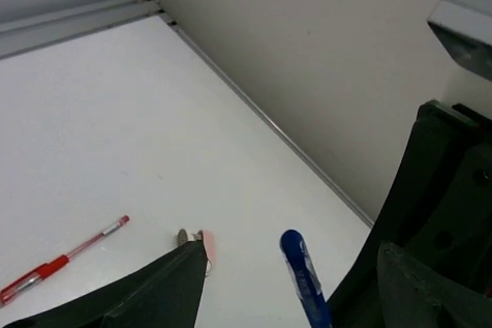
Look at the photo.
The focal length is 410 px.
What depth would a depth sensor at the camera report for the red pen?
about 14.7 inches

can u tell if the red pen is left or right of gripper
left

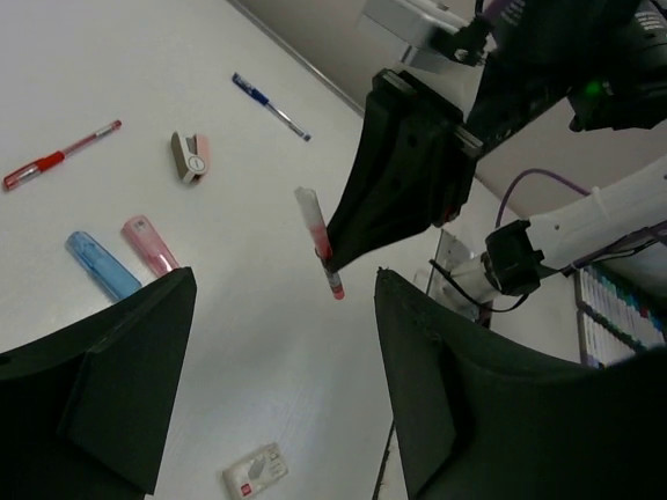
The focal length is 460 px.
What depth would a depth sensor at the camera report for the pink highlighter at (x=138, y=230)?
about 18.5 inches

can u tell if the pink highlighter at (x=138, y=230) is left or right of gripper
left

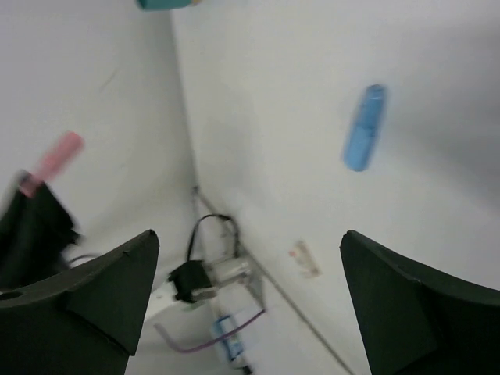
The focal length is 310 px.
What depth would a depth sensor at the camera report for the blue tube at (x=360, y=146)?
about 11.6 inches

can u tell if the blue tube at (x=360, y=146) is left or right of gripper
right

